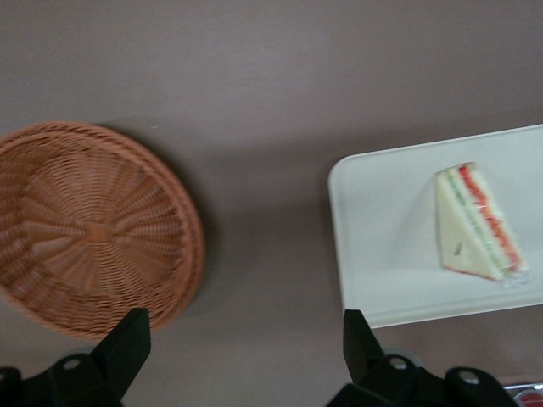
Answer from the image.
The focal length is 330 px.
Report the depth value at the basket near (89, 230). Answer: The basket near (89, 230) is at a depth of 18 inches.
Depth of point (280, 104) from the viewer? Answer: Point (280, 104) has a depth from the camera of 16 inches.
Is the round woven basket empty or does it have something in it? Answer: Empty
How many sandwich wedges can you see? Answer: There is one sandwich wedge.
At what distance from the camera does point (431, 155) appear? Answer: The z-distance from the camera to point (431, 155) is 17 inches.
I need to know: is point (377, 173) over 40 inches from the camera? Answer: No.
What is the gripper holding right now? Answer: Nothing
